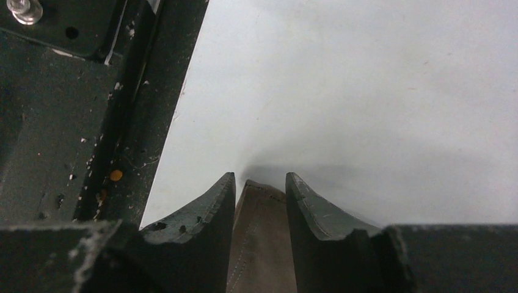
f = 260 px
The lateral offset of the brown fabric at (x=261, y=271) from the gripper fingertips is 0.1 cm to the right.
In this image, the depth of the brown fabric at (x=261, y=271) is roughly 16.3 cm.
